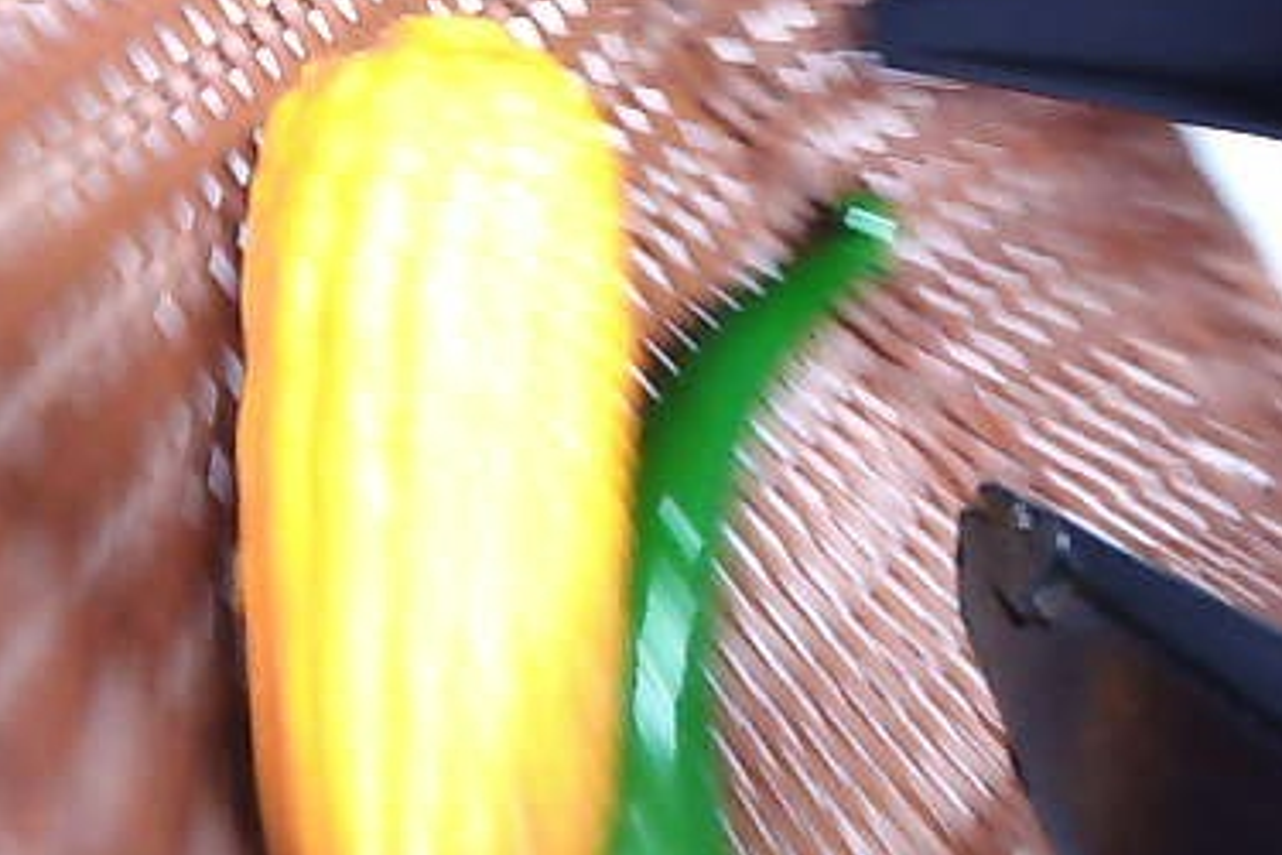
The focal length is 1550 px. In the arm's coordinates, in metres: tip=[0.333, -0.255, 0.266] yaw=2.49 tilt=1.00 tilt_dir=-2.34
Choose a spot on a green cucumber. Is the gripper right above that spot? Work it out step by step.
Green cucumber: at (702, 569)
Spot straight below the gripper: (352, 805)
Error right in the image: about 0.052 m
Error up in the image: about 0.040 m
Image right, in the arm's axes = (cos(yaw), sin(yaw)) = (cos(2.49), sin(2.49)) = (-0.795, 0.606)
Image up, in the arm's axes = (-sin(yaw), cos(yaw)) = (-0.606, -0.795)
Move = error right * image right + error up * image up = 0.052 * (-0.795, 0.606) + 0.040 * (-0.606, -0.795) = (-0.066, 0.000) m
New position = tip + move = (0.333, -0.255) + (-0.066, 0.000) = (0.267, -0.255) m
Distance to move = sqrt((-0.066)^2 + 0.000^2) = 0.066 m
Lined up (within 0.02 m)? 0.066 >= 0.02, so no
